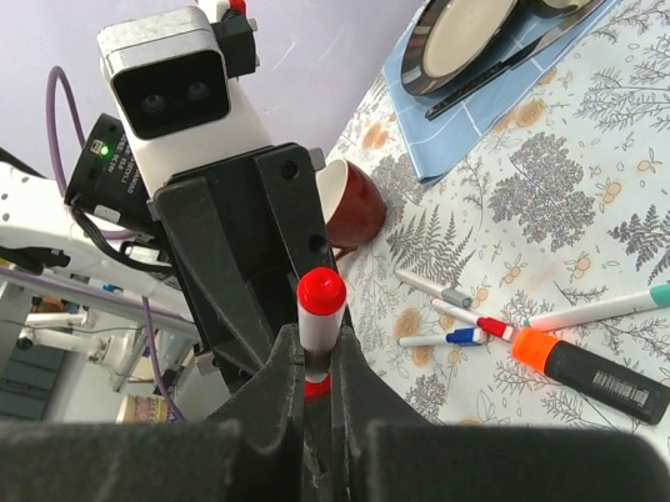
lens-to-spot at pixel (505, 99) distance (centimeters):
51.3
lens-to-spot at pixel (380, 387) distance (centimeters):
9.3
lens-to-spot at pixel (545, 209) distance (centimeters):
41.1
